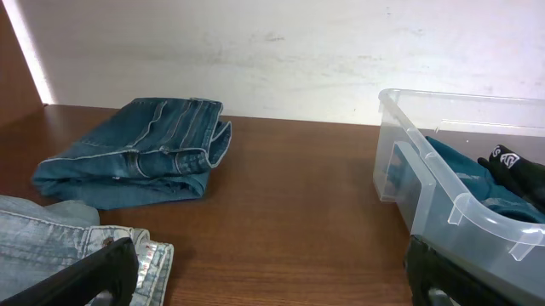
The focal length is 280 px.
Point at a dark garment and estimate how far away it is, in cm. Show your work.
Position in the image: (517, 173)
Edges: (509, 189), (527, 161)
Apparent span = sqrt((527 - 509)^2 + (189 - 161)^2) = 33 px
Physical span: about 4.1 cm
Distance = focal length * physical span / apparent span = 280 * 4.1 / 33 = 34.8 cm
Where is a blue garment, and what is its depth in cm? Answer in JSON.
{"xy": [140, 162], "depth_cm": 34.7}
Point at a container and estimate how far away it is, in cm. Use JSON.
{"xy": [492, 243], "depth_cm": 17.6}
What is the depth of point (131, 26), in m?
0.55
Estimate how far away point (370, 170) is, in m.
0.46
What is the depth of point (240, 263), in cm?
29.1
